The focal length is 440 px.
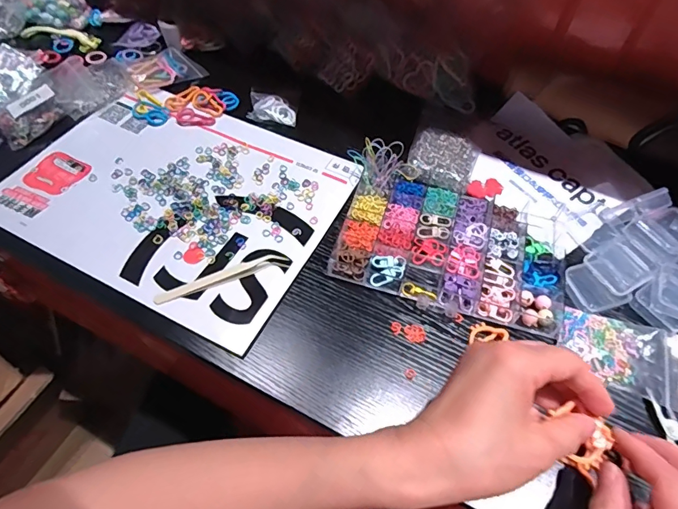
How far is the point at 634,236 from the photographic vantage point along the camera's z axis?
42.0cm

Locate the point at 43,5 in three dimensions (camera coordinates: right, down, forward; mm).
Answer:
(-394, -332, 581)

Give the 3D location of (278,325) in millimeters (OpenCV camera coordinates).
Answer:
(-52, 62, 377)

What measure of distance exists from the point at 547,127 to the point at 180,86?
1.485 feet

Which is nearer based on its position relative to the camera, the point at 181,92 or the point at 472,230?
the point at 472,230

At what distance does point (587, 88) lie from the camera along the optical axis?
47.6cm

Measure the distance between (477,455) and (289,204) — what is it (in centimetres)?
29.6

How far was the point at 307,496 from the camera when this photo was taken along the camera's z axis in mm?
236

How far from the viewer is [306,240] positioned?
0.425m

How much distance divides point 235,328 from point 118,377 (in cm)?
58.6

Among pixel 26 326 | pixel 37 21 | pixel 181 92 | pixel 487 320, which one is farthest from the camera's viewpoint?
pixel 26 326

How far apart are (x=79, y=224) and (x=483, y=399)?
0.403 metres

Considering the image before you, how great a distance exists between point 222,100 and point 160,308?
27.1cm

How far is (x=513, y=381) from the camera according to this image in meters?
0.245

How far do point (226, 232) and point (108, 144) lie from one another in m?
0.192

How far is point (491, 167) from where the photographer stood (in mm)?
483

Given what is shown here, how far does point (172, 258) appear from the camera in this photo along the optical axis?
412mm

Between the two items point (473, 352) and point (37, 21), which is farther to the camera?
point (37, 21)

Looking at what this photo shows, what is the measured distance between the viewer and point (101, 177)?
46.2cm

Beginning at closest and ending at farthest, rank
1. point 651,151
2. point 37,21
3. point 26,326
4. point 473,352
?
1. point 473,352
2. point 651,151
3. point 37,21
4. point 26,326

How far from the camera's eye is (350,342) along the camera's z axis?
37.4 cm

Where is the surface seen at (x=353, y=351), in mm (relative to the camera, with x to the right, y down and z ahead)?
(13, 83, 370)

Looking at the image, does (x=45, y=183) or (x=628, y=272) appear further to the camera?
(x=45, y=183)
